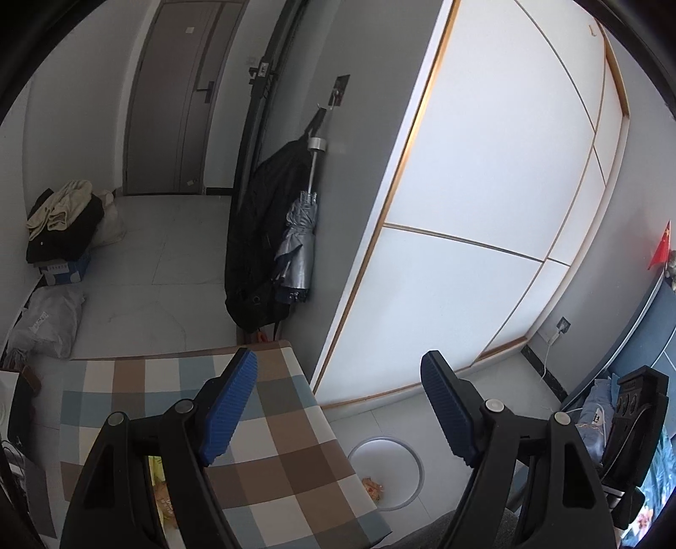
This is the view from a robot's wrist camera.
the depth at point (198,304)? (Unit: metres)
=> ~1.061 metres.
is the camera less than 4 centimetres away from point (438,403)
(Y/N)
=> N.
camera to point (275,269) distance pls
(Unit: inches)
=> ~20.2 inches.
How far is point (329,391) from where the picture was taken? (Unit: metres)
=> ~0.648 metres.
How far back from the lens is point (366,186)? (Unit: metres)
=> ~0.358 metres.
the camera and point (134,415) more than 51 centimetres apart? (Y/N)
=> N.
